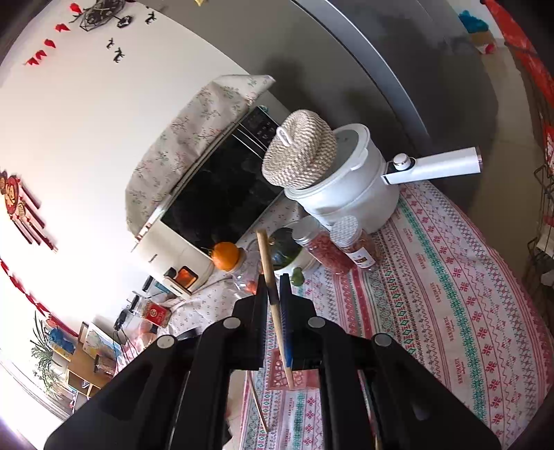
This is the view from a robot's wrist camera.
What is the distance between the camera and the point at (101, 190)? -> 77.8 cm
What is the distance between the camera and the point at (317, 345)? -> 7.0 cm
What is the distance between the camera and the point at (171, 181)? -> 54.0 cm
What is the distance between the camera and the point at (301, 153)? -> 34.9 cm
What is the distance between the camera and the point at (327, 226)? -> 44.0 cm
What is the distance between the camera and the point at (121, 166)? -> 77.3 cm
